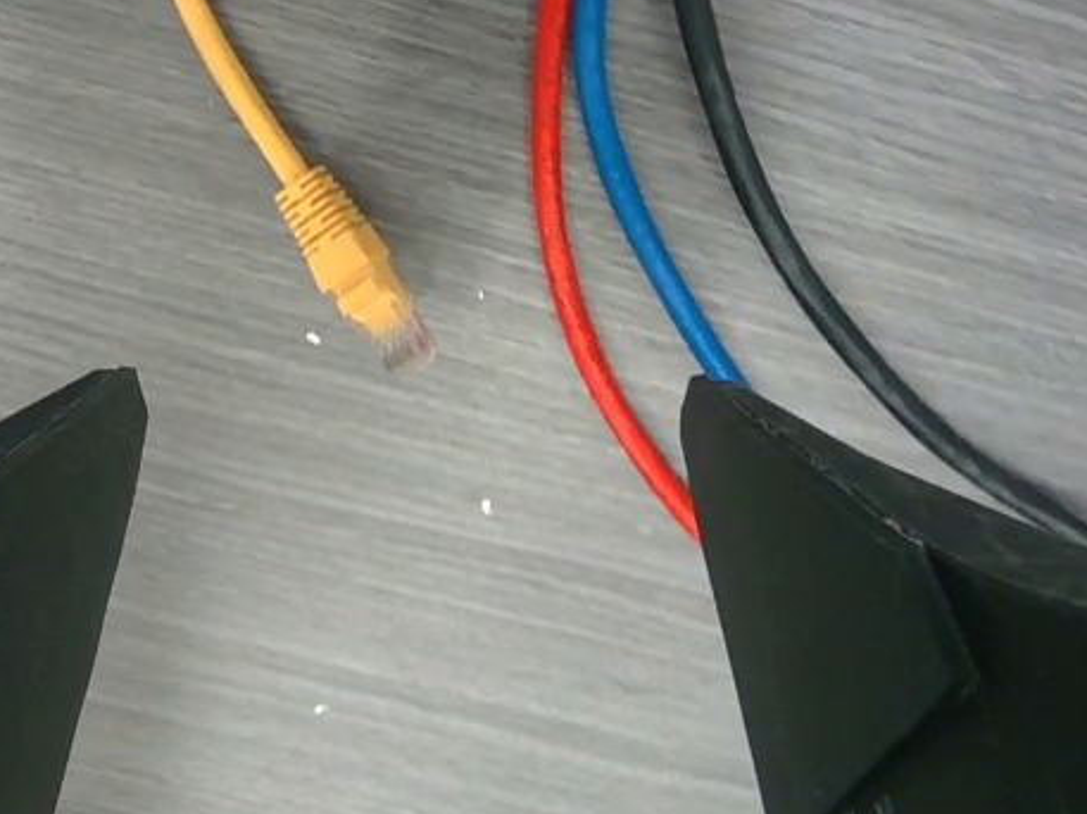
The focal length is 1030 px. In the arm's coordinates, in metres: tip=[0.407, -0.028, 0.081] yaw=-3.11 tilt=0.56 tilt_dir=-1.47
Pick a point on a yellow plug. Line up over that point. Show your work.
Yellow plug: at (341, 243)
Spot straight below the gripper: (426, 256)
Error right in the image: about -0.016 m
Error up in the image: about 0.008 m
Image right, in the arm's axes = (cos(yaw), sin(yaw)) = (cos(-3.11), sin(-3.11)) = (-1.000, -0.032)
Image up, in the arm's axes = (-sin(yaw), cos(yaw)) = (0.032, -1.000)
Move = error right * image right + error up * image up = -0.016 * (-1.000, -0.032) + 0.008 * (0.032, -1.000) = (0.016, -0.007) m
New position = tip + move = (0.407, -0.028) + (0.016, -0.007) = (0.423, -0.035) m
Length of the move = sqrt(0.016^2 + (-0.007)^2) = 0.017 m
Lined up already (within 0.02 m)? 0.017 < 0.02, so yes
